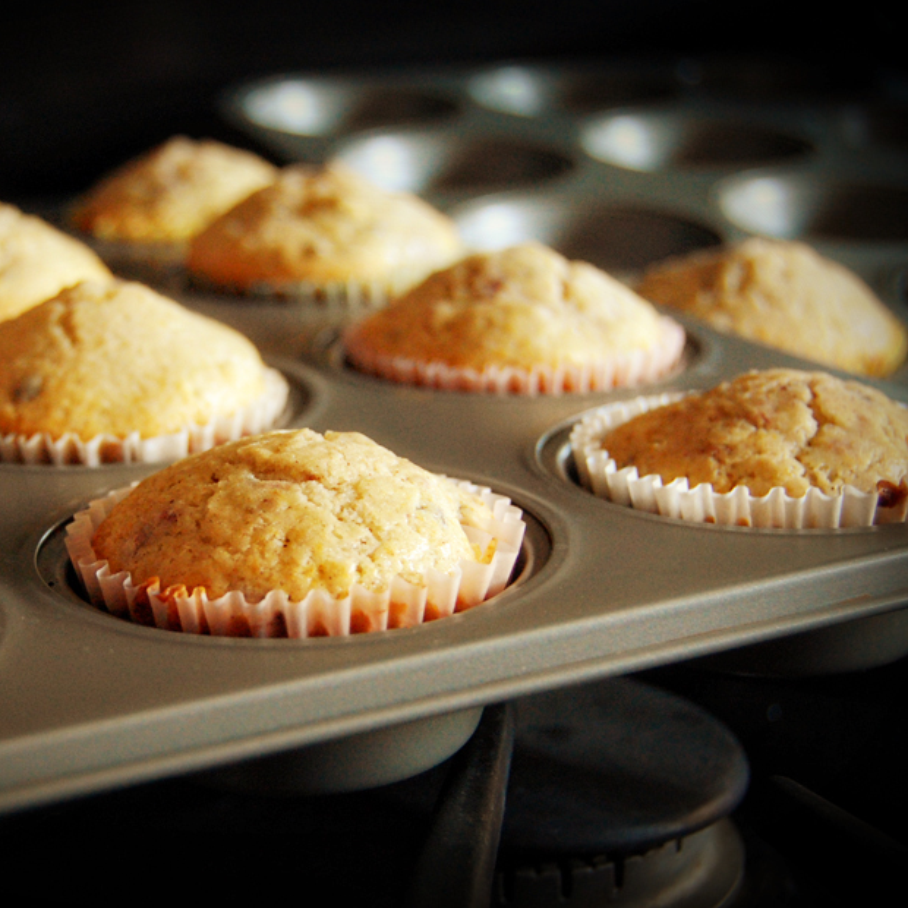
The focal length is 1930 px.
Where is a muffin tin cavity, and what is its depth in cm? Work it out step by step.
Position in the image: (582, 229)
Edge pixels: (450, 214), (716, 243)
Size in the image = sqrt((716 - 450)**2 + (243 - 214)**2) = 268 px
Actual size ~ 7.4 cm
Distance from the camera = focal length * actual size / size in the image = 1930 * 7.4 / 268 = 53.3 cm
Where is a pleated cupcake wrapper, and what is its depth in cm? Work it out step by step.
Position in the image: (309, 607)
Edge pixels: (90, 598), (507, 580)
Size in the image = sqrt((507 - 90)**2 + (598 - 580)**2) = 417 px
Actual size ~ 6.2 cm
Distance from the camera = focal length * actual size / size in the image = 1930 * 6.2 / 417 = 28.7 cm
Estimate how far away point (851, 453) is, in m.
0.320
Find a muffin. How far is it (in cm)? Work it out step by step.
Position in the image: (293, 539)
Edge pixels: (69, 548), (517, 535)
Size in the image = sqrt((517 - 69)**2 + (548 - 535)**2) = 448 px
Actual size ~ 6.9 cm
Distance from the camera = focal length * actual size / size in the image = 1930 * 6.9 / 448 = 29.7 cm
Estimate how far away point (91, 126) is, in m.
0.653
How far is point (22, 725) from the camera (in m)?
0.255
